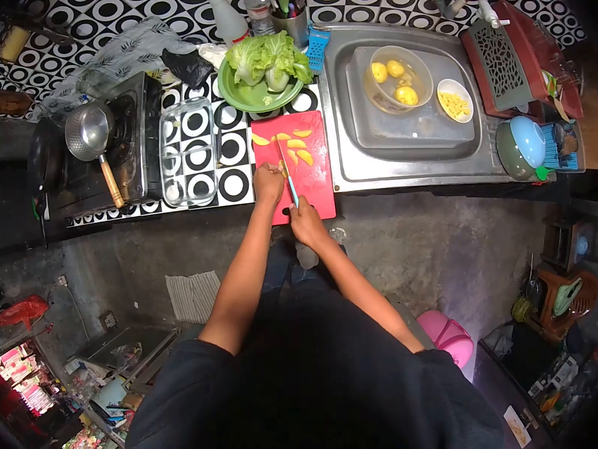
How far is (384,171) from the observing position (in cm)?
54.7

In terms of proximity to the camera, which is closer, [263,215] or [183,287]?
[263,215]

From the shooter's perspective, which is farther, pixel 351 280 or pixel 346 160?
pixel 346 160

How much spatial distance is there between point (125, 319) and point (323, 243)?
2236 mm

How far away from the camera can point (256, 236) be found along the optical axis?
421 mm

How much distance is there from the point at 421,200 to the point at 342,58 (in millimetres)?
1094

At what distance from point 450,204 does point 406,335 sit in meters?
1.389

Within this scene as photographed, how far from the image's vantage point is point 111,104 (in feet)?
1.492

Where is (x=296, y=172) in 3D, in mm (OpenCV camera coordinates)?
(-6, -129, 568)

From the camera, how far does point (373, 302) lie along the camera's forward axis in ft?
1.233

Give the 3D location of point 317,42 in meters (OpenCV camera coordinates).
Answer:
(0.057, -0.489, 0.478)

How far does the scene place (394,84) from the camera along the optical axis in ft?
1.511

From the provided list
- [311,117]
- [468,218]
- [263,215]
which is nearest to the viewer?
[263,215]

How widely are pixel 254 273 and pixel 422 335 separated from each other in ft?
3.250

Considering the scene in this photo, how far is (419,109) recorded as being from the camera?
48.6cm

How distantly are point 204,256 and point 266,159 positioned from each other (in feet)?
3.938

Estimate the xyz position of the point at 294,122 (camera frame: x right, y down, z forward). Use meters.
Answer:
(-0.011, -0.258, 0.545)

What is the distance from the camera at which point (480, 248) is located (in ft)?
4.558

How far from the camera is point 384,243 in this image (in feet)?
4.662

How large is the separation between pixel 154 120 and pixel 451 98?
0.842 metres

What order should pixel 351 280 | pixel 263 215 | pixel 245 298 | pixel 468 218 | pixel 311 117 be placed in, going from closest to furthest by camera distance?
pixel 245 298 < pixel 351 280 < pixel 263 215 < pixel 311 117 < pixel 468 218

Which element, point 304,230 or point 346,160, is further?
point 346,160

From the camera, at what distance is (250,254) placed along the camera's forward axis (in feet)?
1.314
